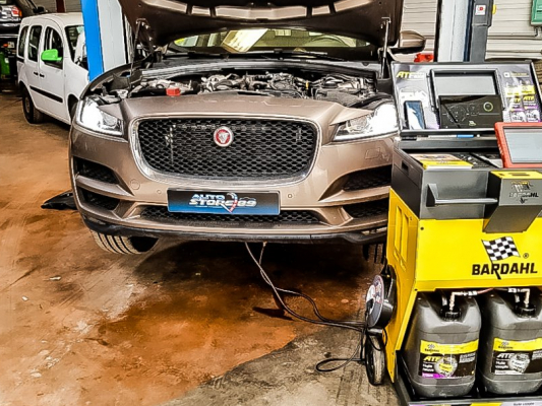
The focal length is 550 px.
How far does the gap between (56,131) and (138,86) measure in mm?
4931

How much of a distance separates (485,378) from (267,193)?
3.50 ft

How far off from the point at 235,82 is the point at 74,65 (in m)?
3.68

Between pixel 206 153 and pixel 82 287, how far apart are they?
1.12 metres

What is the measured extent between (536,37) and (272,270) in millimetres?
5667

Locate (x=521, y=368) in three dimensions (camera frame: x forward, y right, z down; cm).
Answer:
(172, 80, 53)

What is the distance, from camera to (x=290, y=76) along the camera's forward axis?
9.75ft

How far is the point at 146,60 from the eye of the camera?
3286mm

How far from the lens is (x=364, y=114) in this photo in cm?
235

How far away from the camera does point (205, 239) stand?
2352 millimetres

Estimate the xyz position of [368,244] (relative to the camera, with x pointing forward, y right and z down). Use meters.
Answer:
(2.34, 0.42, 0.18)

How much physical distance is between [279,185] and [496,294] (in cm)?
95

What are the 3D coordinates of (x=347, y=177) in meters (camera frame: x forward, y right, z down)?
(2.29, 0.32, -0.11)

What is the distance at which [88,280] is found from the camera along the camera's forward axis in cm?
301

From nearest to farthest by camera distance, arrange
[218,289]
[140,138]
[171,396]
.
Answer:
[171,396], [140,138], [218,289]

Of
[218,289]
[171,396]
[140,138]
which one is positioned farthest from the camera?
[218,289]

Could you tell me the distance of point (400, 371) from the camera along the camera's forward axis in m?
1.91

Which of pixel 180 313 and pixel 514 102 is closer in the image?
pixel 514 102

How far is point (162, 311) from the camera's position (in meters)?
2.65

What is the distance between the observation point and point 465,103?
206 centimetres

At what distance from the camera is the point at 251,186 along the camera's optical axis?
2.28 m
